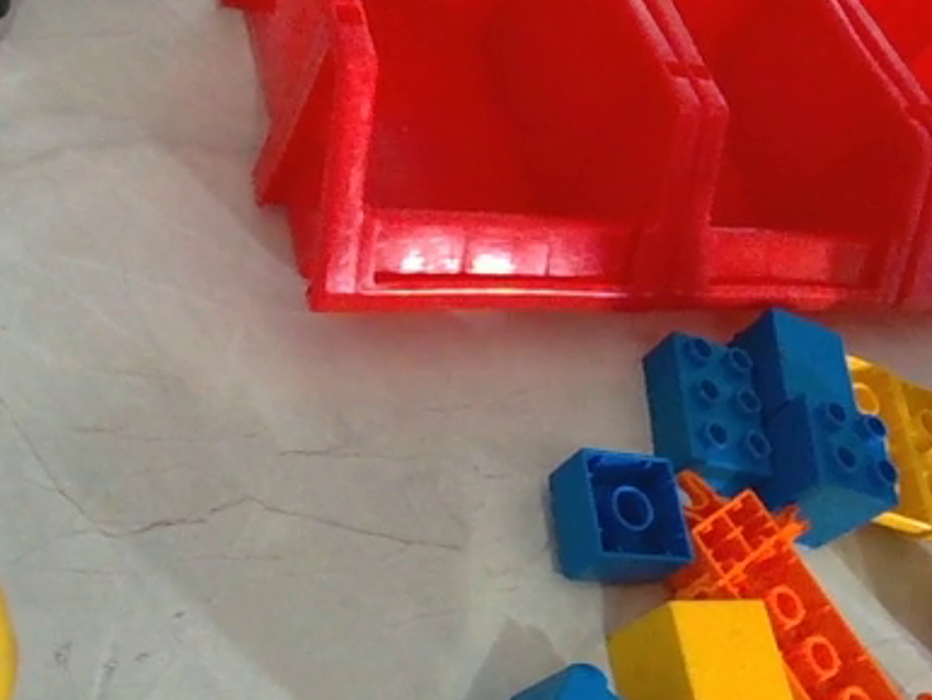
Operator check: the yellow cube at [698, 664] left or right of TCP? For the yellow cube at [698, 664], it's right.
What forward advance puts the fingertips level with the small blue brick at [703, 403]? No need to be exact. Close to 19 centimeters.
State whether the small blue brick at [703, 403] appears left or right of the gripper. Right.
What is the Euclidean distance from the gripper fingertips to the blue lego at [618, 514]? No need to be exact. 18 centimeters, roughly.
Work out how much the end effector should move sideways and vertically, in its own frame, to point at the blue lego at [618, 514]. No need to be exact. You'd move 4 centimeters right and 11 centimeters down.
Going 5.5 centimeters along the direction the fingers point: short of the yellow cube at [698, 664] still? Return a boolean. True
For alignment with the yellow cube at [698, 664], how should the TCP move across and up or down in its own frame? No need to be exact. You'd move 5 centimeters right and 12 centimeters down.
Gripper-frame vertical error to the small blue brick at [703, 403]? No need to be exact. You'd move 10 centimeters down.
